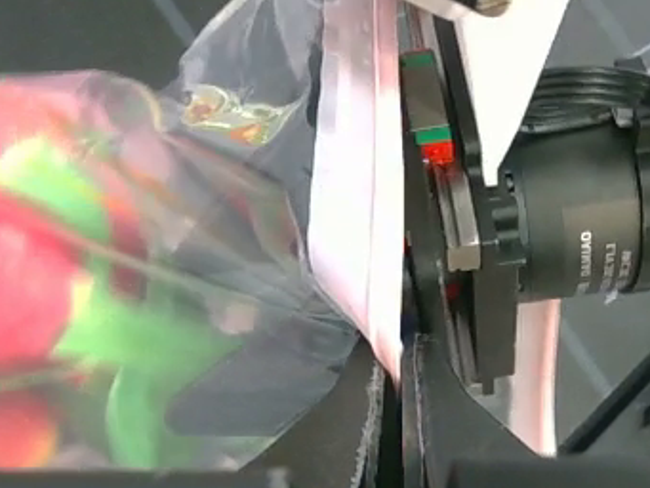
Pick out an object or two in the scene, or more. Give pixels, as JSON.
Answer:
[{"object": "clear plastic zip-top bag", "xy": [250, 271]}]

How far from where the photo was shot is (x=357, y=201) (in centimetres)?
13.4

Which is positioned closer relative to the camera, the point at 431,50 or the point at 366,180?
the point at 366,180

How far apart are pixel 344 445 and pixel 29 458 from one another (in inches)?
9.92

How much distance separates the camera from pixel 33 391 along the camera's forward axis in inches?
11.96

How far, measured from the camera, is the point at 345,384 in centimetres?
11.2

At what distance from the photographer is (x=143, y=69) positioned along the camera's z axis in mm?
438

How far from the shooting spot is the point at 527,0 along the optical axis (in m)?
0.125

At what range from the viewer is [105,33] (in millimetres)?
436

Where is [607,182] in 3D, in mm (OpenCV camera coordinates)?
(65, -14, 167)

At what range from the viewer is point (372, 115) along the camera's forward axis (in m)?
0.138

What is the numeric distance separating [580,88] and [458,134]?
0.149 feet

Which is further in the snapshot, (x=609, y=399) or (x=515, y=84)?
(x=609, y=399)

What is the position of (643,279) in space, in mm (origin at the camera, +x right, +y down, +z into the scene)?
(78, 9, 175)

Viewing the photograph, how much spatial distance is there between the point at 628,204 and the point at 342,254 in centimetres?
7.6

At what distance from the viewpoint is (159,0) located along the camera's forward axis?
1.487 feet

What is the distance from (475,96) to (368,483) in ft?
0.289

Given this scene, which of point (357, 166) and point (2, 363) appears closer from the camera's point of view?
point (357, 166)
